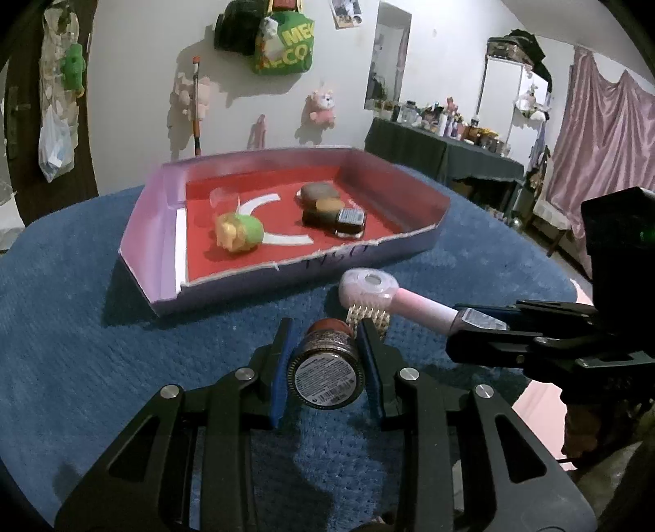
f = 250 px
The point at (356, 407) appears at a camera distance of 14.0 cm.
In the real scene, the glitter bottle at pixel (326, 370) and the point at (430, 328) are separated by 7.7 cm, point to point.
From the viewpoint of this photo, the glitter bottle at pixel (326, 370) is 9.1 cm away.
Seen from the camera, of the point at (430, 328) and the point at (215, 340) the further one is the point at (215, 340).
